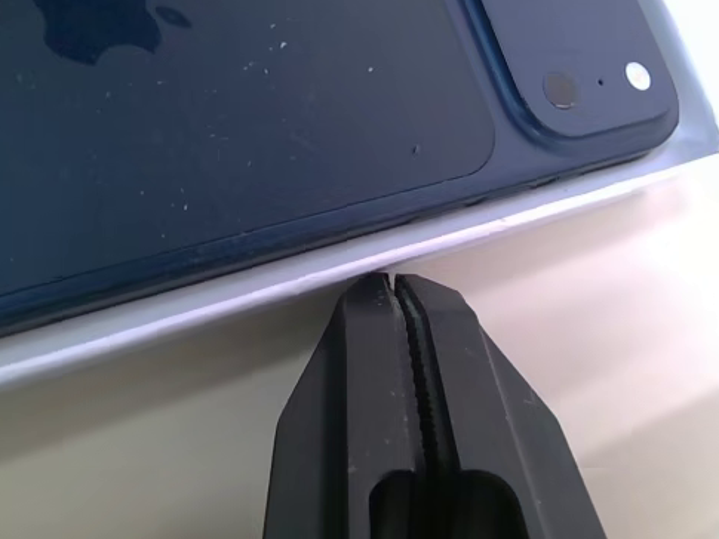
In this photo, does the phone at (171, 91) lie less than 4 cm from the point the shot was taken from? No
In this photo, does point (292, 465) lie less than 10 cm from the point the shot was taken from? Yes
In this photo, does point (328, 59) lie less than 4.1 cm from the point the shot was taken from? No
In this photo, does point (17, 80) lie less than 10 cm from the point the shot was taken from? Yes
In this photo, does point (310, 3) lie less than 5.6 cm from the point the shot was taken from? No
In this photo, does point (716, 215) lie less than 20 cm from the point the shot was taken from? Yes
